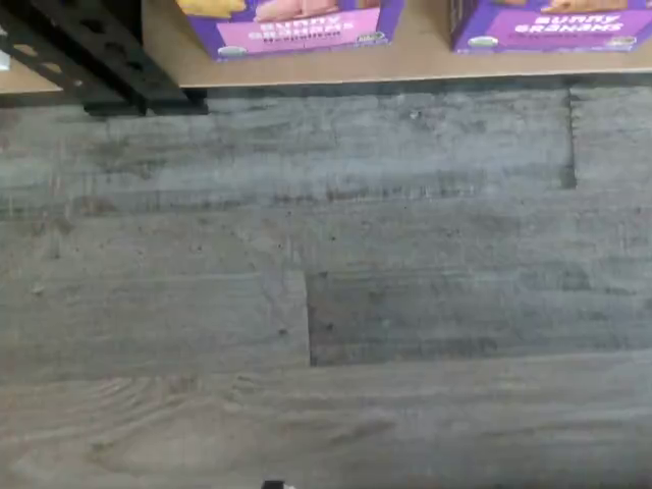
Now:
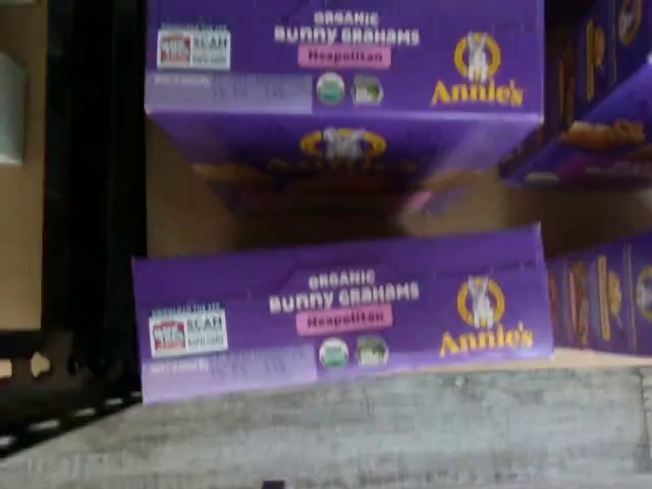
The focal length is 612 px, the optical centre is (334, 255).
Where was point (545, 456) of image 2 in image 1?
[484, 176]
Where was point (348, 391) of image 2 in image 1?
[318, 125]
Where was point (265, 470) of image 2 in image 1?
[249, 188]
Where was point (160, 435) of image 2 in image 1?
[159, 160]
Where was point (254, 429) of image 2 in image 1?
[238, 155]
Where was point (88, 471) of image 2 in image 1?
[99, 188]
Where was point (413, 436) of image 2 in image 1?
[373, 160]
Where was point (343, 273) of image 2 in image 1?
out of view
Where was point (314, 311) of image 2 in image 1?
out of view
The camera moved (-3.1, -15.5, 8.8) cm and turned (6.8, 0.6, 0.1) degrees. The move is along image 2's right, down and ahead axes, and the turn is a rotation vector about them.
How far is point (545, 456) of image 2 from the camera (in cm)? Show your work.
Match in image 1: (484, 176)
Lens distortion: small
With the camera's turn undone = (484, 176) rotated by (-6.8, -0.6, -0.1) degrees = (476, 249)
Parallax in y = 249 - 456 = -207 px
Pixels from centre = 249 - 255 = -6 px
Depth = (focal length * move down - pixels from centre * move ahead) / parallax = (612 * (-15.5) - (-6) * 8.8) / (-207) = (-9486 - (-52.8)) / (-207) = -9433.2 / (-207) = 45.6 cm
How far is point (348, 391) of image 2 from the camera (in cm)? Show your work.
Match in image 1: (318, 125)
Lens distortion: small
With the camera's turn undone = (318, 125) rotated by (-6.8, -0.6, -0.1) degrees = (312, 199)
Parallax in y = 199 - 391 = -192 px
Pixels from centre = 199 - 255 = -56 px
Depth = (focal length * move down - pixels from centre * move ahead) / parallax = (612 * (-15.5) - (-56) * 8.8) / (-192) = (-9486 - (-492.8)) / (-192) = -8993.2 / (-192) = 46.8 cm
